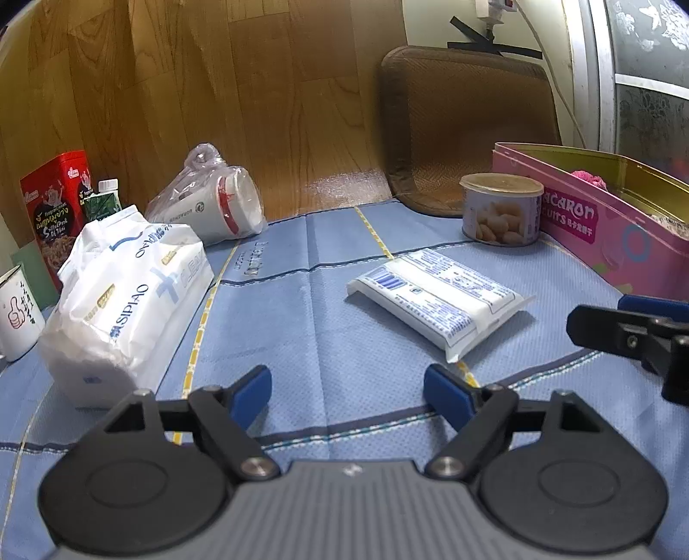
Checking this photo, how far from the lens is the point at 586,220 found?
220mm

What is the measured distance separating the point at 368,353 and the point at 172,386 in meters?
0.12

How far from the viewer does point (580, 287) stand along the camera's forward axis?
0.670ft

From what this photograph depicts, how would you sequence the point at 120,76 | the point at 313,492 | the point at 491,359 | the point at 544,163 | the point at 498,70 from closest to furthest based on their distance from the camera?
the point at 313,492 < the point at 491,359 < the point at 544,163 < the point at 120,76 < the point at 498,70

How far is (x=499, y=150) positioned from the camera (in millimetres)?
342

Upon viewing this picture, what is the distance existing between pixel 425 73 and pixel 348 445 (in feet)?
1.61

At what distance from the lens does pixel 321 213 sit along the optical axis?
411 millimetres

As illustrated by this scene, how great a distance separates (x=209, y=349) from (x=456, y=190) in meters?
0.39

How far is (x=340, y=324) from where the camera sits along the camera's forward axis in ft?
0.68

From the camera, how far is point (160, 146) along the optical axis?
372 millimetres

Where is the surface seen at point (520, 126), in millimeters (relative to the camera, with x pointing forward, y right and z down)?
(446, 294, -297)

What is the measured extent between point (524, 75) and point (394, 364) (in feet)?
1.86

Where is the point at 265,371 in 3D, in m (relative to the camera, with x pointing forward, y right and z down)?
(0.136, -0.038, 0.033)

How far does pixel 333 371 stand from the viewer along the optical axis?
0.565 ft

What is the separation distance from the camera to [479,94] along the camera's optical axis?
41.2 centimetres

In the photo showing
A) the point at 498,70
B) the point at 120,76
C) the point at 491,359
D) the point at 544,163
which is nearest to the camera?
the point at 491,359

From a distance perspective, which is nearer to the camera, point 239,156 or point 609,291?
point 609,291

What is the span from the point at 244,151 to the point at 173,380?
1.189ft

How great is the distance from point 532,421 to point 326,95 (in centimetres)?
47.1

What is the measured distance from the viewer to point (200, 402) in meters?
0.09

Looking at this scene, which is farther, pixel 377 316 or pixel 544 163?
pixel 544 163

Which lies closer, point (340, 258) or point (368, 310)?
point (368, 310)

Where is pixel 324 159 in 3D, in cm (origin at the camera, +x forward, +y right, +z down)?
(45.1, -4.2, -20.7)
